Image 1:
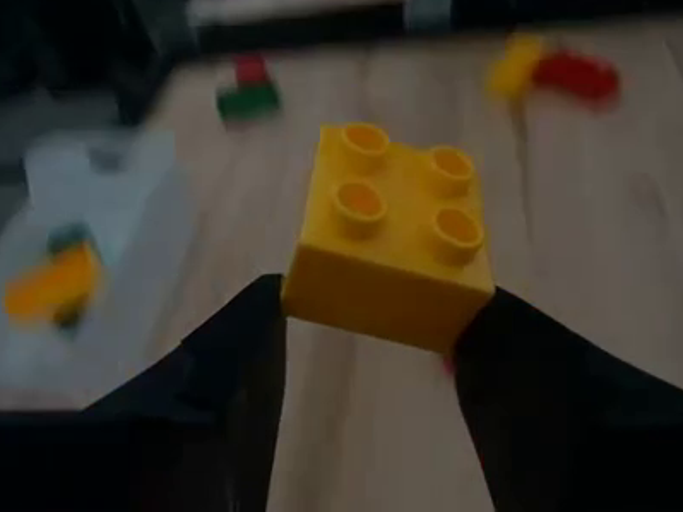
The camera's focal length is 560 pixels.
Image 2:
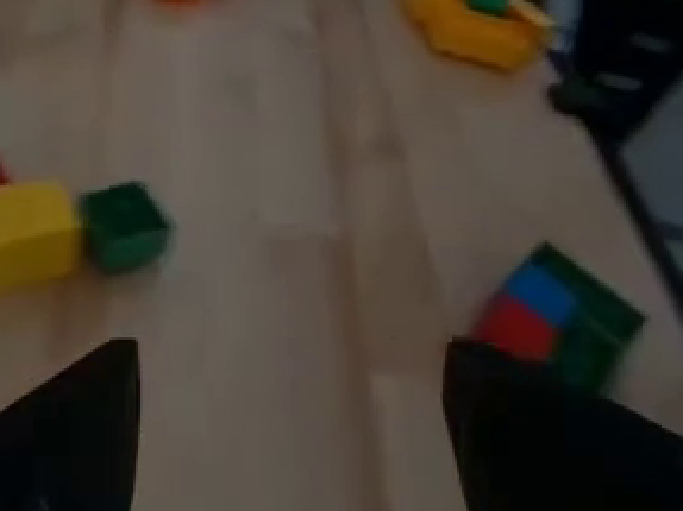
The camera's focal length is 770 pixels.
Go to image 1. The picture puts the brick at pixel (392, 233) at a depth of 8.7cm.
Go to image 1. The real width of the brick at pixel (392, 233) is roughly 3.0cm.
